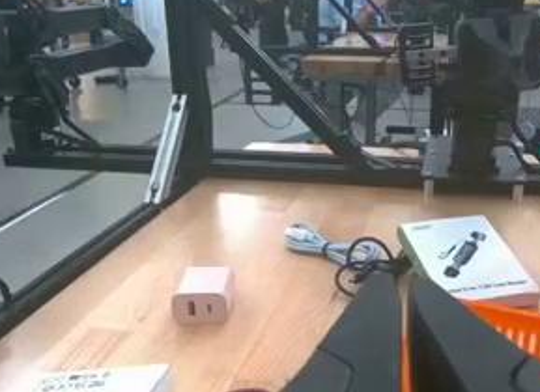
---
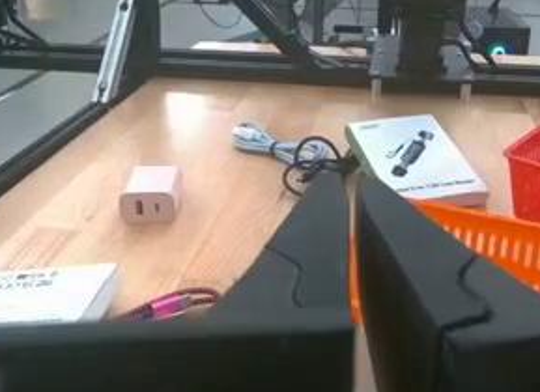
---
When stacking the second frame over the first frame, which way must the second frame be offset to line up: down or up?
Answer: Down
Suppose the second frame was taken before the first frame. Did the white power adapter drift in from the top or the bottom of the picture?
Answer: The top
